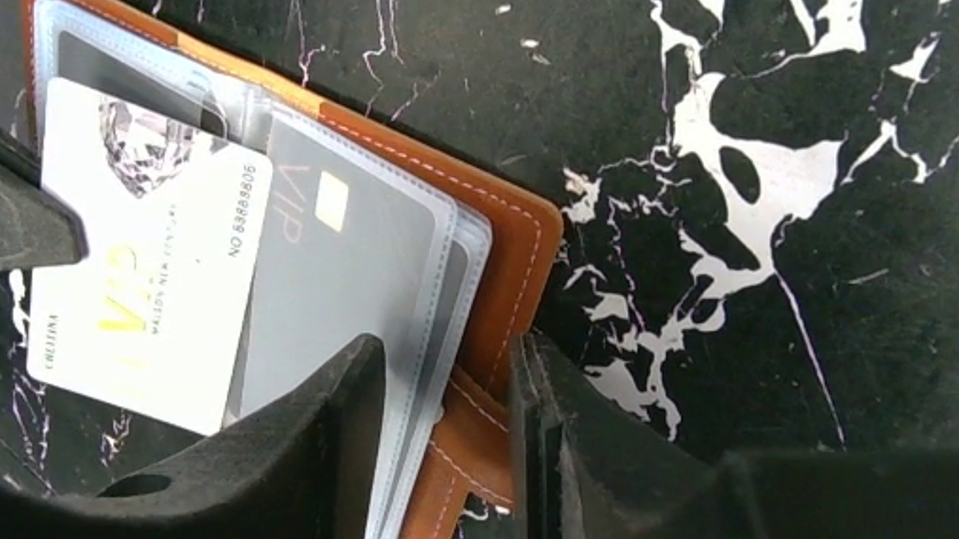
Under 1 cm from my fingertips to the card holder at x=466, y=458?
no
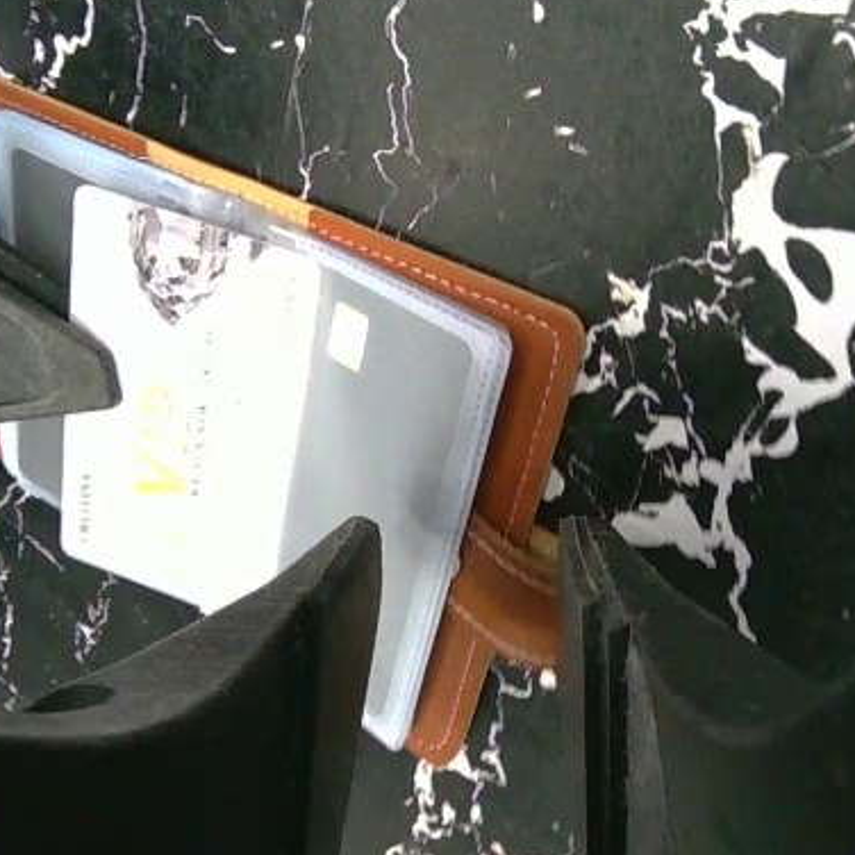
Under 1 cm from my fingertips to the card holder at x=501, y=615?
no
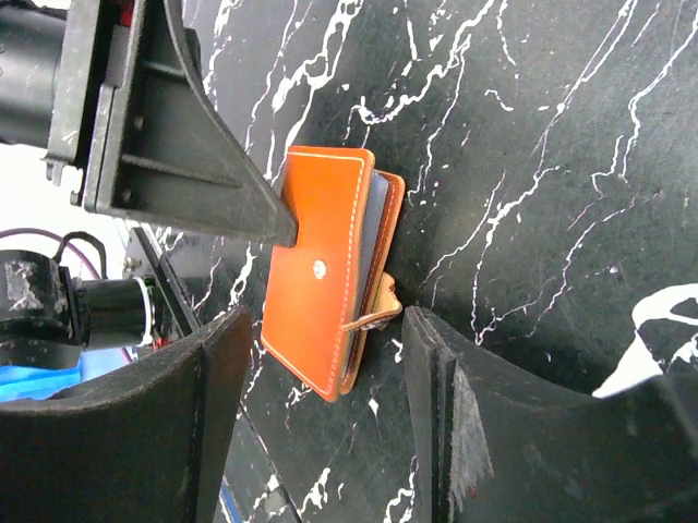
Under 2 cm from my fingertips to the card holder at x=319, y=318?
no
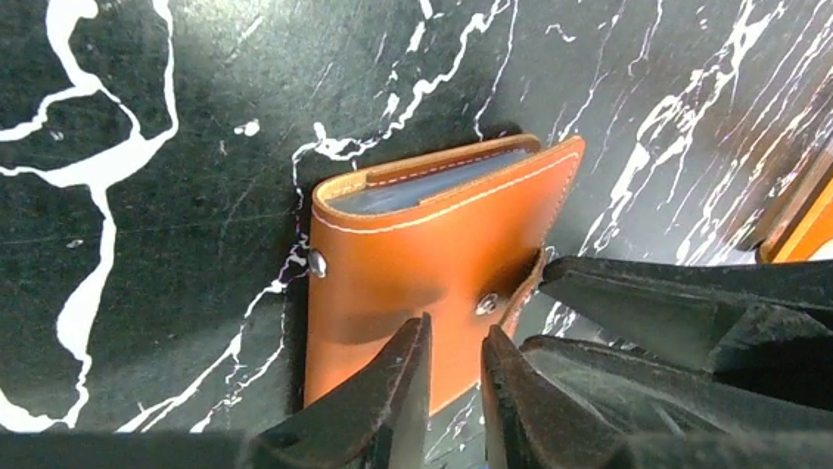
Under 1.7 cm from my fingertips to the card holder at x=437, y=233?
no
